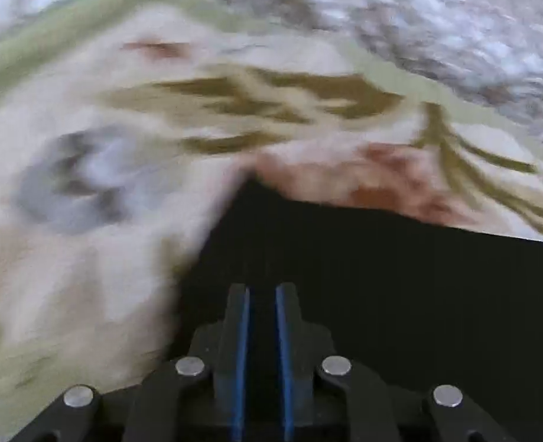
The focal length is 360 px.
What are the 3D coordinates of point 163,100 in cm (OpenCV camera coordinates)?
(-7.6, -8.5, 23.9)

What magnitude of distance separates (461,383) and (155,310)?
172 millimetres

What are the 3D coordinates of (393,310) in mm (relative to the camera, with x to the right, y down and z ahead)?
(70, 52, 197)

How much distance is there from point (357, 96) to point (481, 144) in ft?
0.511

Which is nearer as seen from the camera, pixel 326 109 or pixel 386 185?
pixel 386 185

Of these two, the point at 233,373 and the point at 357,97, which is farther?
the point at 357,97

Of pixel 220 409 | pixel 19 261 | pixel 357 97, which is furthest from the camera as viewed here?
pixel 357 97

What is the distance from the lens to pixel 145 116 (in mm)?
227

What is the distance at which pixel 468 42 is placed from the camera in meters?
0.393

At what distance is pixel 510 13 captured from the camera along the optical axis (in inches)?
14.16

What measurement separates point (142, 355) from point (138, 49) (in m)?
0.252

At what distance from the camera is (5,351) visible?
122mm

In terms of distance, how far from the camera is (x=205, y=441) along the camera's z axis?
0.068m

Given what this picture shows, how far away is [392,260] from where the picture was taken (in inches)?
8.63

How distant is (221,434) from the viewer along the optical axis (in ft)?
0.222

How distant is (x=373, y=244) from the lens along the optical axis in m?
0.225

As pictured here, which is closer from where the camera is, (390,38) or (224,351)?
(224,351)

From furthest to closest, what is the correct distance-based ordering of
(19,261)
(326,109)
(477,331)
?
(326,109)
(477,331)
(19,261)

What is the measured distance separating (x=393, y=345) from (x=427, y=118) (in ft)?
0.869

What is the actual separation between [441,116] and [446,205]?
0.141m

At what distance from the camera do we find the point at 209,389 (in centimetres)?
7.7

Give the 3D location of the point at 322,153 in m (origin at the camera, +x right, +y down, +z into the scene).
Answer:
(0.042, -0.055, 0.292)

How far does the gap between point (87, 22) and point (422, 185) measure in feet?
1.040
